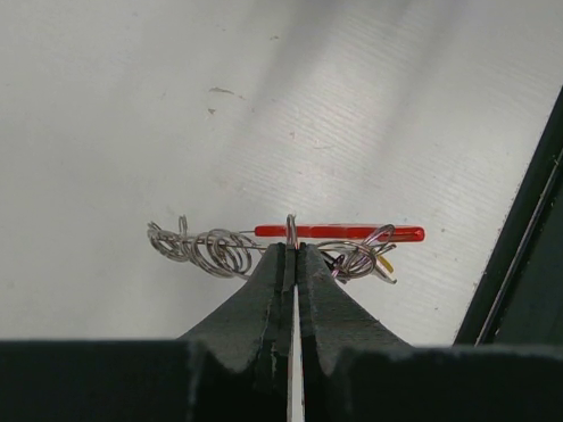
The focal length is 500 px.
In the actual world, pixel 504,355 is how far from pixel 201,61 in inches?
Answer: 14.0 in
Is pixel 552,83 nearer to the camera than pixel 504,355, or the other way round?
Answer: pixel 504,355
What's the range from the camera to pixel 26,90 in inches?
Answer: 14.1 in
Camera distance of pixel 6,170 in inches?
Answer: 14.0 in
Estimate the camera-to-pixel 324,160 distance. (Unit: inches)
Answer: 14.2 in
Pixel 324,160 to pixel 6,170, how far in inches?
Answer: 8.9 in
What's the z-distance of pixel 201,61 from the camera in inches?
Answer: 14.2 in
